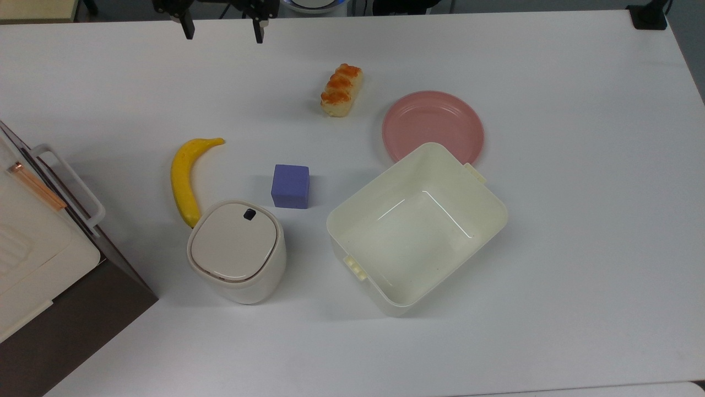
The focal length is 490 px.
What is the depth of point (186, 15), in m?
0.628
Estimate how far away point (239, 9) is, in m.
0.591
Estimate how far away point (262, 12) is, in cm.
60.7
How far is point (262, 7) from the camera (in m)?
0.606
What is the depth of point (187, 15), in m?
0.628
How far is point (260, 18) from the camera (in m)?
0.608
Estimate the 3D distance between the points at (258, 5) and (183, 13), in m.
0.096
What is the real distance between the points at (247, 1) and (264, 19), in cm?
3.0
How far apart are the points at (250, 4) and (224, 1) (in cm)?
3.1
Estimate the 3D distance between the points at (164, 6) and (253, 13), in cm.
10.8
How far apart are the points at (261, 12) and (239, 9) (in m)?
0.028
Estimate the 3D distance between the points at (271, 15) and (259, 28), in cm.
3.4
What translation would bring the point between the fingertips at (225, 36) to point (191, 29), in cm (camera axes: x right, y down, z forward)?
-4.3, -0.6, -0.7
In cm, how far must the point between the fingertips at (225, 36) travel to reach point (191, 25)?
4.5
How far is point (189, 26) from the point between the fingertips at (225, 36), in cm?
4.6
